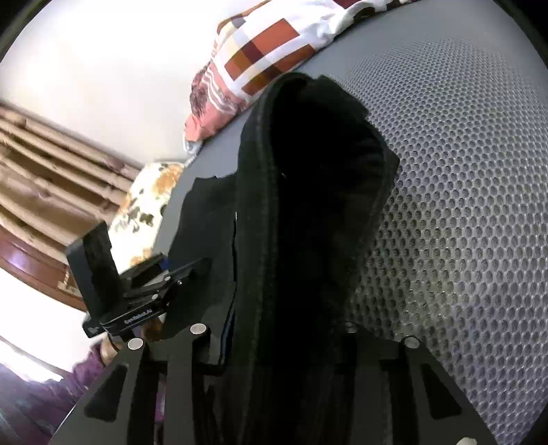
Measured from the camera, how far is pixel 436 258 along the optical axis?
0.292 ft

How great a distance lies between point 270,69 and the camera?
0.342 metres

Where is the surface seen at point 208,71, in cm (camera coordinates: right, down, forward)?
(-15.7, -37.4, 41.3)

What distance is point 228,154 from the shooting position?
16.16 inches

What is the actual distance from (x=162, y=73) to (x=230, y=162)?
0.548 meters

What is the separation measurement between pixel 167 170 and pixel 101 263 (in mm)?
908

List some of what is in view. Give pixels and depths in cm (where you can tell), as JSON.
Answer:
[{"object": "patchwork pillow", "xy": [272, 48], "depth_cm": 31.2}, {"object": "grey mesh mattress", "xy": [463, 222]}, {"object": "purple sleeve", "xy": [63, 382]}]

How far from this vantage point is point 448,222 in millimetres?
89

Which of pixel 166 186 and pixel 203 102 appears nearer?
pixel 203 102

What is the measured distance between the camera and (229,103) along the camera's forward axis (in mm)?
439

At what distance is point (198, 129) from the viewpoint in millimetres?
575

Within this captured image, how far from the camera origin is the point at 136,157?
1.030 meters

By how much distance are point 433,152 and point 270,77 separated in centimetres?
36.6

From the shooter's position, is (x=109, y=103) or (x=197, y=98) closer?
(x=197, y=98)

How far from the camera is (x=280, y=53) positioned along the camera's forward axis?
12.38 inches

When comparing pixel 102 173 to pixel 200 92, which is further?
pixel 102 173

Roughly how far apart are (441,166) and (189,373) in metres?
0.163

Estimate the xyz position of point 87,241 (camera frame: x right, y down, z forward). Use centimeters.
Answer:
(-15.8, 1.4, 13.0)
